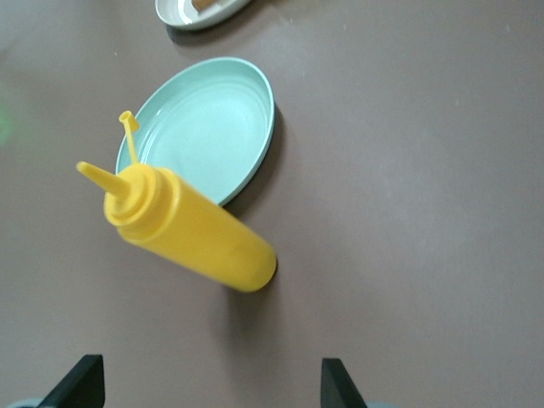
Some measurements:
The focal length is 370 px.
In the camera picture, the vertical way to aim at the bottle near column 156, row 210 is up.
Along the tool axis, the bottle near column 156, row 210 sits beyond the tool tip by 3.7 cm.
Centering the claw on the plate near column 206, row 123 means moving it 2.4 cm left and 14.9 cm up.
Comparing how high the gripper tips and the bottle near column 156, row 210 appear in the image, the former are lower.
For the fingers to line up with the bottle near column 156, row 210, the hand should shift 3.3 cm left.
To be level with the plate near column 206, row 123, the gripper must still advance 26.6 cm.
